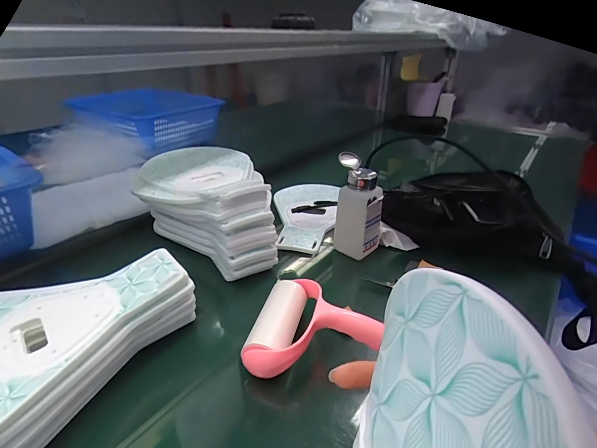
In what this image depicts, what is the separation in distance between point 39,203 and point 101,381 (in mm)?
498

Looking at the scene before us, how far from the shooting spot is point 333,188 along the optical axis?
2.409 ft

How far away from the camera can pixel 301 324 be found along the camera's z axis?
43.8 centimetres

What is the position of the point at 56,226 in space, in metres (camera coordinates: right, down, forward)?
(-0.417, 0.004, 0.591)

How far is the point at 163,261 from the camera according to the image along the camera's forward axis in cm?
37.5

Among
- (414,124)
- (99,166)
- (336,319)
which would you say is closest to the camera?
(336,319)

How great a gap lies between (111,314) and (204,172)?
0.28 m

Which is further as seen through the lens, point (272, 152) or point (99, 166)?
point (272, 152)

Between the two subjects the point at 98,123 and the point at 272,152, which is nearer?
the point at 98,123

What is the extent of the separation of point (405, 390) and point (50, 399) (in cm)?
27.7

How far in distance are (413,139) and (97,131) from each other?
38.12 inches

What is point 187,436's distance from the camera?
2.978ft

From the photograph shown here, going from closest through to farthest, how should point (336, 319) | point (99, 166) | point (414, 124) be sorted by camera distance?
point (336, 319)
point (99, 166)
point (414, 124)

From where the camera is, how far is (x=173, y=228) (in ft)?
1.76

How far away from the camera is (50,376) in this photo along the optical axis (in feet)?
0.88

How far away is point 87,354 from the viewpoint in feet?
0.96

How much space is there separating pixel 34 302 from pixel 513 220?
1.952ft

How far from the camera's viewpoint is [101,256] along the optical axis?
0.57 meters

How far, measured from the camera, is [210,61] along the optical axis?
0.41 m

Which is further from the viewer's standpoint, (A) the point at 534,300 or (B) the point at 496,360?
(A) the point at 534,300

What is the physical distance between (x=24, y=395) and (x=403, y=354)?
279 millimetres

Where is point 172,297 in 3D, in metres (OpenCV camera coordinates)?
(-0.131, 0.076, 0.356)

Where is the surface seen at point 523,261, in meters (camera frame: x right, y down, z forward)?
(0.327, 0.055, 0.499)
